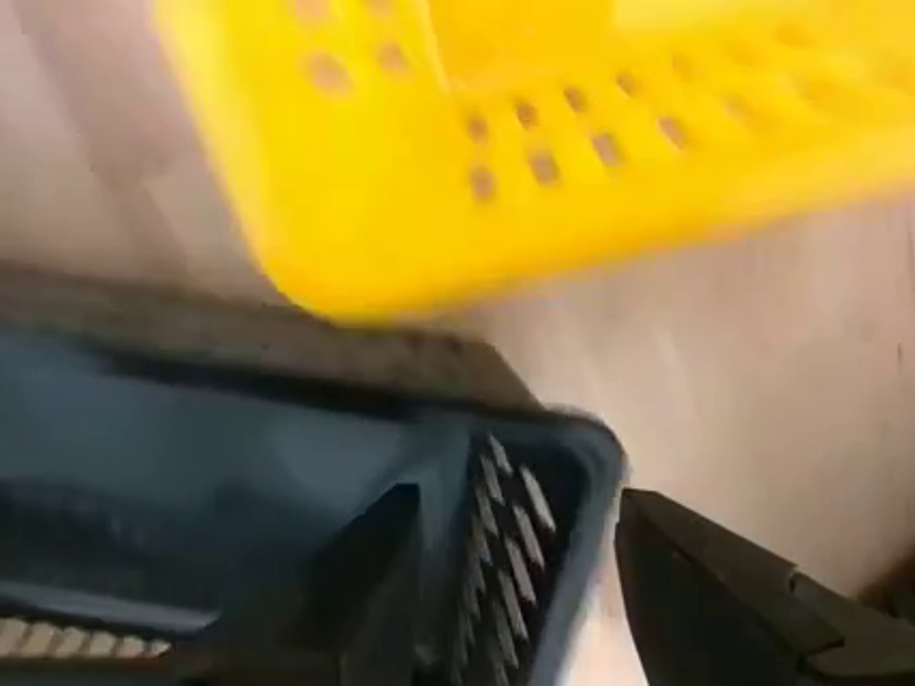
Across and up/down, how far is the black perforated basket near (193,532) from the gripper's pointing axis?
left by 7.1 centimetres / down by 2.9 centimetres
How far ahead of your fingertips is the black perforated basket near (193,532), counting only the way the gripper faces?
3.9 centimetres
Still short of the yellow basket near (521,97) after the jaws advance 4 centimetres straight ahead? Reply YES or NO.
NO
